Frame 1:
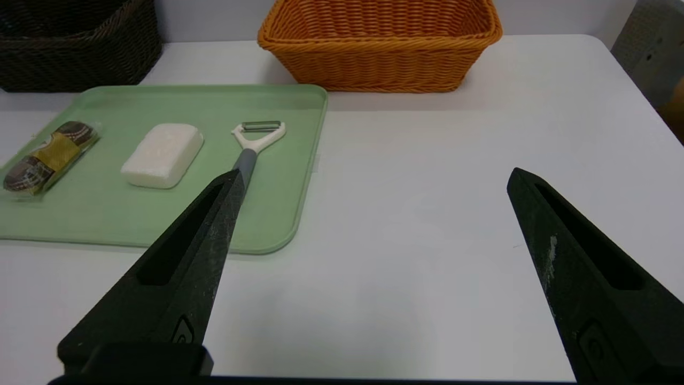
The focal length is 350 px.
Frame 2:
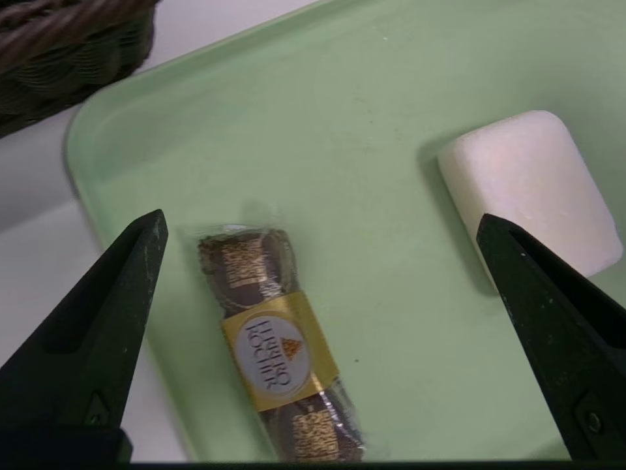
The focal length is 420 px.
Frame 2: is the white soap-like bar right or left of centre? right
